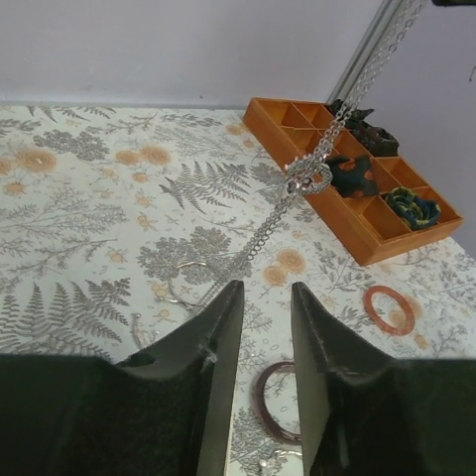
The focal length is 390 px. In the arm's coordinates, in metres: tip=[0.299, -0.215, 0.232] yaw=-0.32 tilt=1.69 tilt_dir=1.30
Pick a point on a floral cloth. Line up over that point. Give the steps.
Floral cloth: at (81, 203)
Going straight down, the gripper lands at: (148, 467)
Error right in the image ≈ -0.133 m
Error up in the image ≈ 0.249 m
Image right, in the arm's axes = (cos(yaw), sin(yaw)) = (cos(-0.32), sin(-0.32)) = (0.949, -0.315)
Image up, in the arm's axes = (-sin(yaw), cos(yaw)) = (0.315, 0.949)
Move = error right × image right + error up × image up = -0.133 × (0.949, -0.315) + 0.249 × (0.315, 0.949) = (-0.048, 0.278) m
New position = tip + move = (0.299, -0.215) + (-0.048, 0.278) = (0.251, 0.063) m
Distance to move = √((-0.048)² + 0.278²) = 0.282 m
Lined up to begin with (within 0.02 m)? 0.282 ≥ 0.02, so no
